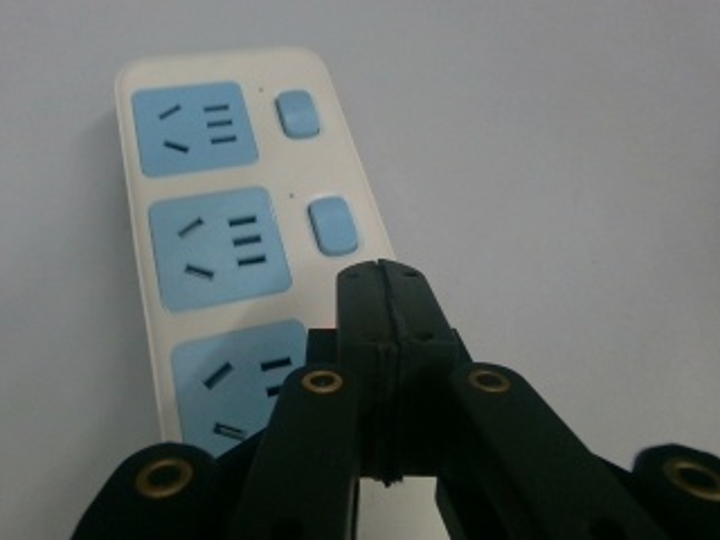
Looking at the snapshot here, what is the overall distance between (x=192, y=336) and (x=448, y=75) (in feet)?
0.542

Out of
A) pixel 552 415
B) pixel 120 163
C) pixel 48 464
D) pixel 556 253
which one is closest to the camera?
pixel 552 415

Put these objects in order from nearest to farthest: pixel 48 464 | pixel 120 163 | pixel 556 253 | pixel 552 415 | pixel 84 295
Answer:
1. pixel 552 415
2. pixel 48 464
3. pixel 84 295
4. pixel 120 163
5. pixel 556 253

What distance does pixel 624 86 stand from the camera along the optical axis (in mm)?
240

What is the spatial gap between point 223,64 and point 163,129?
0.033 meters

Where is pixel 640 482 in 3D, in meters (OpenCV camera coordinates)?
(0.033, 0.025, 0.060)

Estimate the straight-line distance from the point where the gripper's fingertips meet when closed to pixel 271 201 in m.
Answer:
0.048

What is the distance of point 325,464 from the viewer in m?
0.056

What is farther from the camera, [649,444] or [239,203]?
[649,444]

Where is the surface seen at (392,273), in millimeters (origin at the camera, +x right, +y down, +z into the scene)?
(7, 1, 101)

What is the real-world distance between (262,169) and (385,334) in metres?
0.083

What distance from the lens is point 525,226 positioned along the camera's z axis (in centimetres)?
19.4

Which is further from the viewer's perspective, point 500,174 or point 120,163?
point 500,174

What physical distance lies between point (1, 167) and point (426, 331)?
16.2 cm

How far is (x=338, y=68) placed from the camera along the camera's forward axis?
0.209 m

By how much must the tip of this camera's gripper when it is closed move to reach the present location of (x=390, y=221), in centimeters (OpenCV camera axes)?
(0.8, -2.6, 6.9)

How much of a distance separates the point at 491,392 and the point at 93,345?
0.402 ft

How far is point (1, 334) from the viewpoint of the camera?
0.454 feet

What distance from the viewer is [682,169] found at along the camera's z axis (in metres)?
0.224

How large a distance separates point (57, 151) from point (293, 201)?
0.305ft

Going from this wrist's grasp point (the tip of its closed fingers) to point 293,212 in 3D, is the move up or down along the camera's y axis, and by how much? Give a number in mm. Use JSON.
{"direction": "up", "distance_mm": 24}

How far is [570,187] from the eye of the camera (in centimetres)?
20.7

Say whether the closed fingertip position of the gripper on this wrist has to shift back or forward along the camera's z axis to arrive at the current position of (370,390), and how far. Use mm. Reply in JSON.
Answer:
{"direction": "back", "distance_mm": 35}

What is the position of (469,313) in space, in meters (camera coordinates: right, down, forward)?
(0.038, 0.015, 0.173)

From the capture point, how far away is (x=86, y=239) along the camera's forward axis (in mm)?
155

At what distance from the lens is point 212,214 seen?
0.444 ft

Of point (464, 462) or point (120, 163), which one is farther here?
point (120, 163)
